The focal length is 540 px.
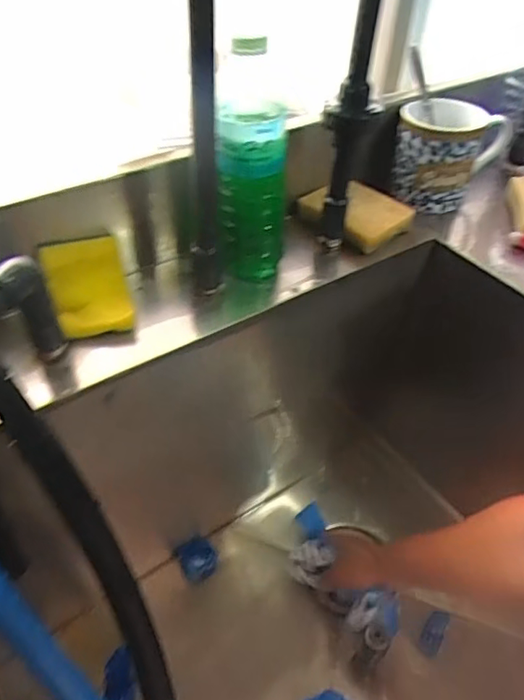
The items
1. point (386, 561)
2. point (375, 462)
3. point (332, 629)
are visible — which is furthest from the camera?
point (375, 462)

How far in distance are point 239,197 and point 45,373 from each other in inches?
8.73

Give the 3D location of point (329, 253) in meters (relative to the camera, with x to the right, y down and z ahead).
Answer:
(0.071, -0.100, 0.568)

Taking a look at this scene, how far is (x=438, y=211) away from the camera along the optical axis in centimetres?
62.8

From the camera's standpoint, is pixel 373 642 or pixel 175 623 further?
pixel 175 623

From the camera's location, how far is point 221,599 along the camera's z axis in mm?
663

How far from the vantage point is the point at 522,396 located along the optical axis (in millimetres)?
797

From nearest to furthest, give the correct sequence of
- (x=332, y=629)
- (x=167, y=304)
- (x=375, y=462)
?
(x=167, y=304) < (x=332, y=629) < (x=375, y=462)

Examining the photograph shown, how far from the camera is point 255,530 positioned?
2.357 ft

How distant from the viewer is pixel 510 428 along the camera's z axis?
2.704 ft

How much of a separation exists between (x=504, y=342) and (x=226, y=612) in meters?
0.503

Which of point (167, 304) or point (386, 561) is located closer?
point (167, 304)

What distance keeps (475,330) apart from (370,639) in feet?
1.314

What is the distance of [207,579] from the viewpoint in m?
0.677

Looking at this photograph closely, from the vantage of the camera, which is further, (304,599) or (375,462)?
(375,462)

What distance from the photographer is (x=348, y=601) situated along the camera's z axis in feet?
2.190

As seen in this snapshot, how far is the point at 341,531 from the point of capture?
73.3 centimetres

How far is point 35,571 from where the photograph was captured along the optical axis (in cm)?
60.5

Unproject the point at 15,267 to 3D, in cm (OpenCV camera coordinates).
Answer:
(-17.3, -5.8, 38.1)

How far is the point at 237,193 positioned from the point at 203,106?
0.084 m

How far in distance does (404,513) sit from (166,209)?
0.560m

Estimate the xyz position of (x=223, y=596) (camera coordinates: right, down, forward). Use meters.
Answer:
(-0.047, 0.301, 0.666)

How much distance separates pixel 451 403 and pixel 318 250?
1.218ft
